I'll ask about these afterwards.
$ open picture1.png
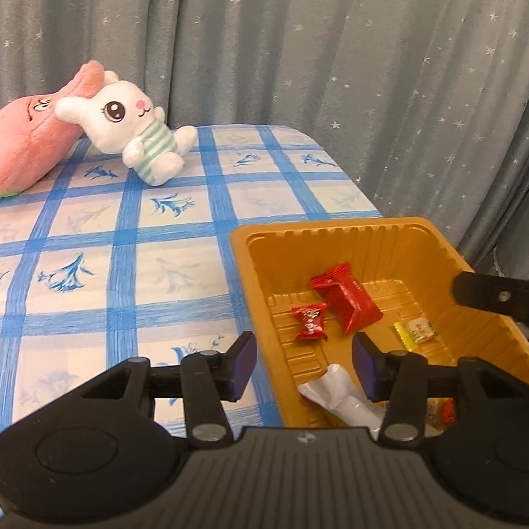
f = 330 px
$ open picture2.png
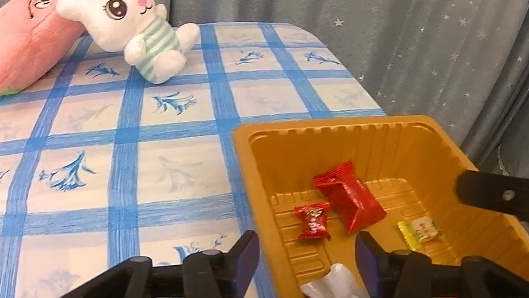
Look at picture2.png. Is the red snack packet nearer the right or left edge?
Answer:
right
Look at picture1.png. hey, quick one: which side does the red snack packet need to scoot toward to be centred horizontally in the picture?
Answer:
left
